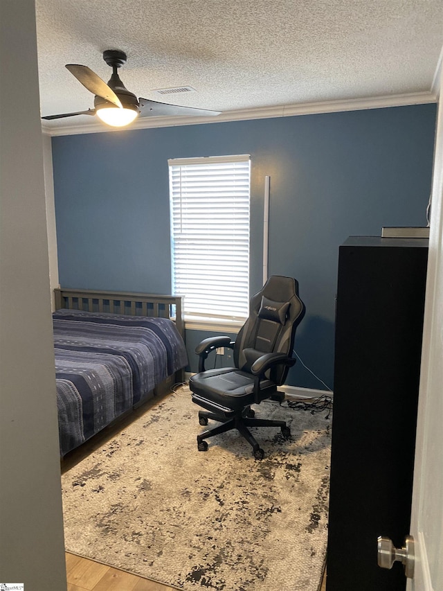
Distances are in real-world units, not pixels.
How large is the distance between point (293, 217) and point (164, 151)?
144 cm

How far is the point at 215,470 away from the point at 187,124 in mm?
3028

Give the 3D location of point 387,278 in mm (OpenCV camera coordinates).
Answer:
(487, -49, 1236)

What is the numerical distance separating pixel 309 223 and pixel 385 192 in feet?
2.16

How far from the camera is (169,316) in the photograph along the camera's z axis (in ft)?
14.0

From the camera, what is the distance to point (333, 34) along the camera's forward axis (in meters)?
2.20

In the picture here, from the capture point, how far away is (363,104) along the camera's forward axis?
134 inches

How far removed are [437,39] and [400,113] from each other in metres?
1.13

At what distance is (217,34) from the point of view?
2207 millimetres

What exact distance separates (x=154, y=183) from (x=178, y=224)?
1.56ft

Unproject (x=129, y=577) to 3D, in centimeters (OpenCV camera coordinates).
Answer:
(-42, 128, 192)

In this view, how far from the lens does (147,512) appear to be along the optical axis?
2344mm

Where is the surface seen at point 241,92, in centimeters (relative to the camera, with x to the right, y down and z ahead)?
(16, -154, 322)

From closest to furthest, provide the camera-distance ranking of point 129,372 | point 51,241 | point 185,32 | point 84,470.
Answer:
point 185,32 → point 84,470 → point 129,372 → point 51,241

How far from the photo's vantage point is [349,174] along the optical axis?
3559 mm

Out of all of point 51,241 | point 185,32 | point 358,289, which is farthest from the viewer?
point 51,241

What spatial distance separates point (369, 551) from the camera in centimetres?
133

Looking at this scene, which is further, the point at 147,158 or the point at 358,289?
the point at 147,158

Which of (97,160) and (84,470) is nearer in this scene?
(84,470)

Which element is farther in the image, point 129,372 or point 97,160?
point 97,160

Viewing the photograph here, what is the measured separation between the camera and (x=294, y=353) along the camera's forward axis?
12.8ft

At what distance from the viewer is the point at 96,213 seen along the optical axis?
14.8 ft

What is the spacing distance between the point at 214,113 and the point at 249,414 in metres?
2.30
